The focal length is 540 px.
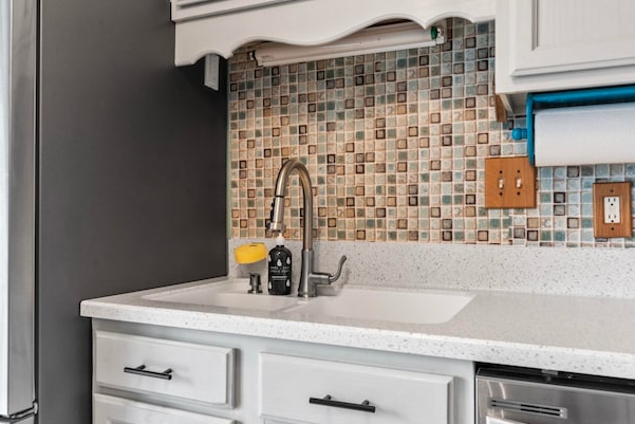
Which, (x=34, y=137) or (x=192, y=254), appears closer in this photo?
(x=34, y=137)

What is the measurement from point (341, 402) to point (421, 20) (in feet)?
2.96

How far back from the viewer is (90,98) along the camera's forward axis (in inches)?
53.4

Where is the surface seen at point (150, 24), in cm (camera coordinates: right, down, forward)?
(-48, -53, 155)

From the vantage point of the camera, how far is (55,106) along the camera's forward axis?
126 centimetres

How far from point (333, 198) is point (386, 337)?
76 cm

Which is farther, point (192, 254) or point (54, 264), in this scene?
point (192, 254)

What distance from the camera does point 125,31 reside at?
1.46 m

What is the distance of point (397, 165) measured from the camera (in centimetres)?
160

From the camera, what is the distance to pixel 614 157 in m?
1.25

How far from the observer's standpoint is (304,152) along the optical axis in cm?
173

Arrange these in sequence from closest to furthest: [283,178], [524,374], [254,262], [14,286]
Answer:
[524,374] < [14,286] < [283,178] < [254,262]

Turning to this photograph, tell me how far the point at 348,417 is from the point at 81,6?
114cm

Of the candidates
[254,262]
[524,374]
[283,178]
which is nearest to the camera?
[524,374]

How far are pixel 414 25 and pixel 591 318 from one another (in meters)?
0.86

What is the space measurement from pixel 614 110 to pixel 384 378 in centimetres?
80

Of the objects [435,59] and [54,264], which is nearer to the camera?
[54,264]

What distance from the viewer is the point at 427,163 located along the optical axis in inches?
61.4

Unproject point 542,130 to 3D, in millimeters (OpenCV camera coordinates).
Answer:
(541, -195, 1300)

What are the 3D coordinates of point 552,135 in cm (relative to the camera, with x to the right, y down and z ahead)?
(56, -18, 129)

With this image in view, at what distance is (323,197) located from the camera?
170cm

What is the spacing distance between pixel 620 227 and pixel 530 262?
0.23 metres

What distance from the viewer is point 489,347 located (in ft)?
2.93
